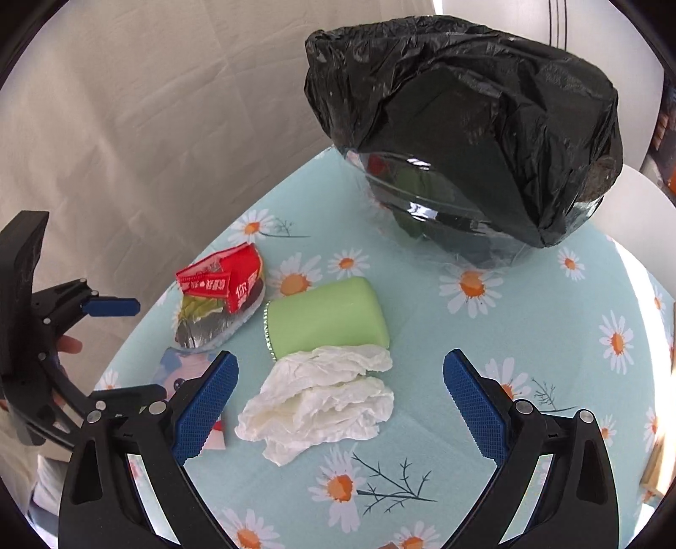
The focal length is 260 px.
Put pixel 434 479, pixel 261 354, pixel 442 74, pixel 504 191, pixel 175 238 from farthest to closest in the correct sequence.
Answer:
pixel 175 238 → pixel 261 354 → pixel 434 479 → pixel 504 191 → pixel 442 74

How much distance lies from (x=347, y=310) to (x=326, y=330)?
0.02m

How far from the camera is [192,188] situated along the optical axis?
1.381ft

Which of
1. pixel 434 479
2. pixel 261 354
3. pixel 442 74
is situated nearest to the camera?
pixel 442 74

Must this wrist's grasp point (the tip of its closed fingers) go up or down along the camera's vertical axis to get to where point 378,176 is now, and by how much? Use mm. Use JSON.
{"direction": "up", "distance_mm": 103}

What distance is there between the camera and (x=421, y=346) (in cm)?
18.7

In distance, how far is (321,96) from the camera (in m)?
0.14

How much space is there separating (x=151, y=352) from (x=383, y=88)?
1.030 feet

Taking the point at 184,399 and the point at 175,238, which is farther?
the point at 175,238

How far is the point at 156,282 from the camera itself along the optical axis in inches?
17.63

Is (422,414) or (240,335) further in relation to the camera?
(240,335)

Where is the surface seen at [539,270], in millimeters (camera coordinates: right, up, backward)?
(195, 10, -194)

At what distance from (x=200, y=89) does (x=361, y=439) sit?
21.35 inches

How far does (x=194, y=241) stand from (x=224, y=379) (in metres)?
0.48

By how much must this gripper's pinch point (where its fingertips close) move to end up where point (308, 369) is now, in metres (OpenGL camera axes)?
(-0.018, -0.016, -0.020)

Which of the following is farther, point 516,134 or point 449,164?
point 449,164

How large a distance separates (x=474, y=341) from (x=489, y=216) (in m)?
0.10

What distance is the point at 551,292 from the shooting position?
0.591ft

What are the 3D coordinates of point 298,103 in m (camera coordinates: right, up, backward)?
(-0.087, 0.405, -0.489)

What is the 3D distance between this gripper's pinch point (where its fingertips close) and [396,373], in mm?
74

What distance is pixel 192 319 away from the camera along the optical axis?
21.3 cm

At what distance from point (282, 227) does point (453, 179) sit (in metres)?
0.21

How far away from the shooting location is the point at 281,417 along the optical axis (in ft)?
0.47

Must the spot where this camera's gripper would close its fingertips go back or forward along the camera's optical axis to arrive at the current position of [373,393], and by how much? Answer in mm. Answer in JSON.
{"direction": "forward", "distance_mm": 22}

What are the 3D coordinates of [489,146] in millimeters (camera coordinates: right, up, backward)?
(57, 50, -75)

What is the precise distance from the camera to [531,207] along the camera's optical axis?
90 millimetres

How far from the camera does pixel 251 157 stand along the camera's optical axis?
488 millimetres
